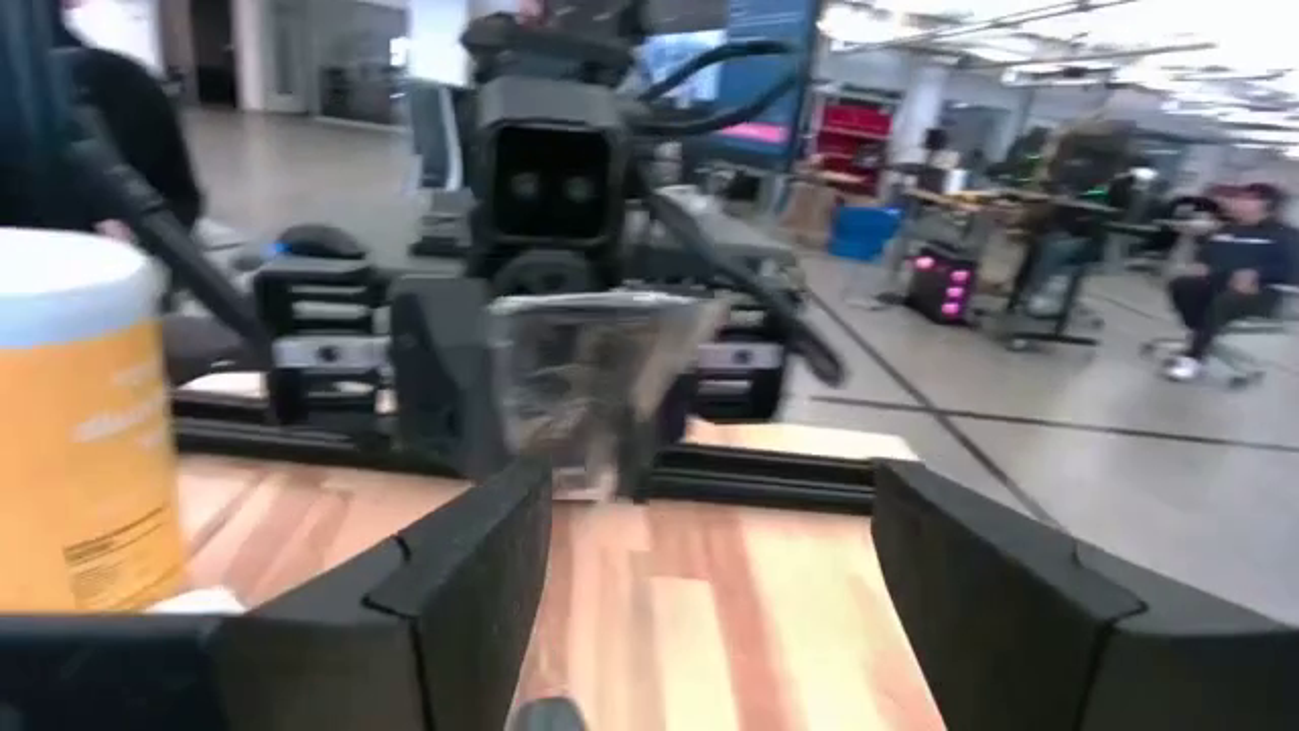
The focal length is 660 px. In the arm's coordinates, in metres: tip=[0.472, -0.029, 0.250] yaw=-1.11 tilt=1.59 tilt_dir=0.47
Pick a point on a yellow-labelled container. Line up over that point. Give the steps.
Yellow-labelled container: at (92, 545)
Going straight down, the gripper lands: below the image
Offset right in the image ≈ -0.267 m
Offset up in the image ≈ 0.179 m
Image right, in the arm's axes = (cos(yaw), sin(yaw)) = (cos(-1.11), sin(-1.11)) = (0.445, -0.896)
Image up, in the arm's axes = (-sin(yaw), cos(yaw)) = (0.896, 0.445)
Move = offset right × image right + offset up × image up = -0.267 × (0.445, -0.896) + 0.179 × (0.896, 0.445) = (0.042, 0.319) m
Target = tip + move = (0.472, -0.029) + (0.042, 0.319) = (0.514, 0.290) m
Distance to move = √(0.042² + 0.319²) = 0.322 m
Lined up already (within 0.02 m)? 0.322 ≥ 0.02, so no
